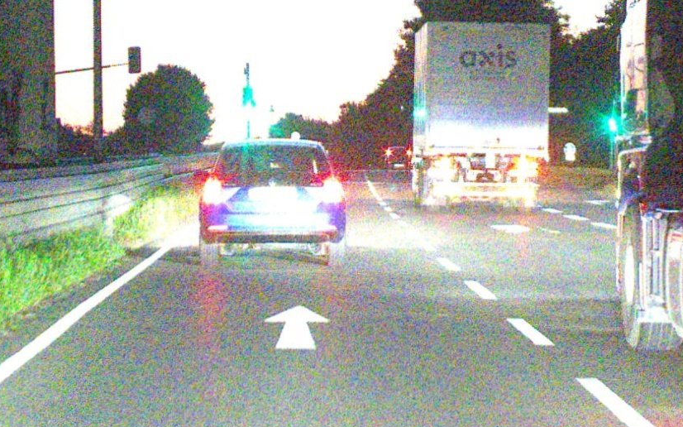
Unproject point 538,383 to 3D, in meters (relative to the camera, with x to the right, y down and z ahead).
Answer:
(1.15, 0.98, 16.54)

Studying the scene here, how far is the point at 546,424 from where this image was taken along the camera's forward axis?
14361mm

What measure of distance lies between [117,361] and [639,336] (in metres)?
4.13

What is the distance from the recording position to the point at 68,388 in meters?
16.1

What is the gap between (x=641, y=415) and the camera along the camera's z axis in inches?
583

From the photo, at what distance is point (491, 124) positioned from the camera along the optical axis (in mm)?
57765

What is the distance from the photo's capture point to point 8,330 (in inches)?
782

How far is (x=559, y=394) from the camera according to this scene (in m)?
15.9

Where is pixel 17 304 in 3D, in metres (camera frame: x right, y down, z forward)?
(-2.39, 0.67, 20.92)

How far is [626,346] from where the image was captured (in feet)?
63.7

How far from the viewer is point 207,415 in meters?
14.6

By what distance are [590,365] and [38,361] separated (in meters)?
3.47

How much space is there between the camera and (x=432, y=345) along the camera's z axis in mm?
19194

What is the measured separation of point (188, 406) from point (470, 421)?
5.47 feet

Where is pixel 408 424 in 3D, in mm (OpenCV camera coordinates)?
(334, 1056, 14302)

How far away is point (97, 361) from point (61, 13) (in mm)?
19688
